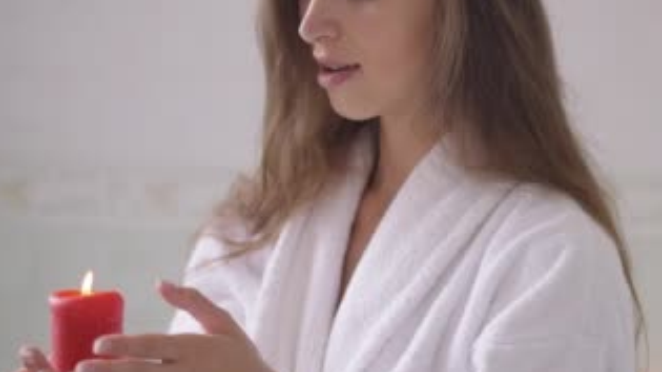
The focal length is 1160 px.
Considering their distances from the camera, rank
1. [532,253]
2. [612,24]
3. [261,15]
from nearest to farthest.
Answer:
1. [532,253]
2. [261,15]
3. [612,24]

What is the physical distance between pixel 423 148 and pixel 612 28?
1022mm

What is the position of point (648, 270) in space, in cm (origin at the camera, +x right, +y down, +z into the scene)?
(62, 17, 222)

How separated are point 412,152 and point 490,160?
0.13 m

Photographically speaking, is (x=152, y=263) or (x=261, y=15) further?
(x=152, y=263)

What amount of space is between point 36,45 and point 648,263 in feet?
4.13

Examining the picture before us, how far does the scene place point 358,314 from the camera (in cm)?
120

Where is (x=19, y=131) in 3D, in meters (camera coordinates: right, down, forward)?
(-0.60, -0.11, 2.31)

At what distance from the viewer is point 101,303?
3.16 feet

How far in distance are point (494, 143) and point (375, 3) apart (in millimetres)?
197

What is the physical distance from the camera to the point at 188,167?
7.53 feet

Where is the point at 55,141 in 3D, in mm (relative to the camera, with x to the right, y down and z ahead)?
(-530, -86, 2304)

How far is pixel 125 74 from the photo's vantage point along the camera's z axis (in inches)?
89.8

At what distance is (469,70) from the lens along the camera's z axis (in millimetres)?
1182

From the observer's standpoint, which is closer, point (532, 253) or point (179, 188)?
point (532, 253)

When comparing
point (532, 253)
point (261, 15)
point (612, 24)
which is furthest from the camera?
point (612, 24)

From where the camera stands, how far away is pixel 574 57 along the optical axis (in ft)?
7.19

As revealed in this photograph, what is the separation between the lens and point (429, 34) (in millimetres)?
1166

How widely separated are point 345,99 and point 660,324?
1.27m

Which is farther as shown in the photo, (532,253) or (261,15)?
(261,15)

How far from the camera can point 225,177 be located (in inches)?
90.5

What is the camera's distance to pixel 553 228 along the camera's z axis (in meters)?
1.11

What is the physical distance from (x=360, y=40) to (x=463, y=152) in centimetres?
17
